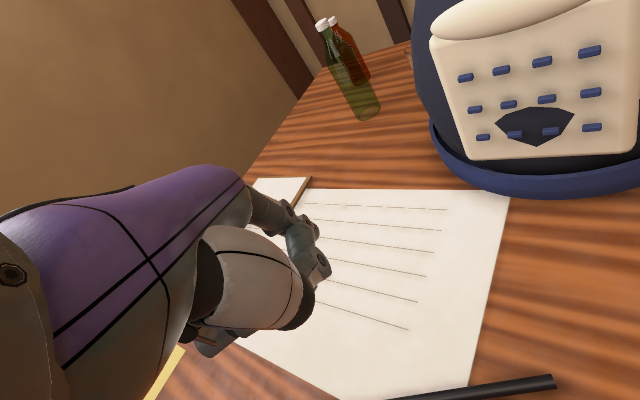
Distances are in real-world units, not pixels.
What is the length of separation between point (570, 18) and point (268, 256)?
1.306ft

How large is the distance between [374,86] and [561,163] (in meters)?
0.685

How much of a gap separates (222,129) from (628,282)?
6.598 feet

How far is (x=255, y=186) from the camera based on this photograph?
100.5cm

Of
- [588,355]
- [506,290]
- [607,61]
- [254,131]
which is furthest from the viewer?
[254,131]

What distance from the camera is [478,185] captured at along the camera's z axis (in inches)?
23.05

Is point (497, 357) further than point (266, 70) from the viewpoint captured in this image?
No

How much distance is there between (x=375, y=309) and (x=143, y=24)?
1882mm

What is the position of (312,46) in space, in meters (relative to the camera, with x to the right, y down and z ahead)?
(-0.054, -1.097, 2.384)

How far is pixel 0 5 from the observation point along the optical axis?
1322 millimetres

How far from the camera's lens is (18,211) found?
65 mm

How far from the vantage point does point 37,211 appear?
6.4cm

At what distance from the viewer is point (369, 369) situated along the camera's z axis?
0.489 metres

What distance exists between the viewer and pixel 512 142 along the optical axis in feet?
1.539

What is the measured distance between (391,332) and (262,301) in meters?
0.463

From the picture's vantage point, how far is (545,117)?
1.362 ft

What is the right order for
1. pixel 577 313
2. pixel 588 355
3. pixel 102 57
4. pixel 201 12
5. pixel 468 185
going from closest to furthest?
pixel 588 355, pixel 577 313, pixel 468 185, pixel 102 57, pixel 201 12

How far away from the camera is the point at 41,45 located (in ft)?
4.653

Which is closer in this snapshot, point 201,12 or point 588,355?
point 588,355

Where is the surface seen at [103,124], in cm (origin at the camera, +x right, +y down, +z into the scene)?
(-103.6, -36.1, 159.6)

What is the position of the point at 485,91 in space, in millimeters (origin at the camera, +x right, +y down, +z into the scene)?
(212, -139, 427)

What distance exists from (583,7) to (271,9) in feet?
7.818

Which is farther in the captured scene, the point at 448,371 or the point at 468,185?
the point at 468,185
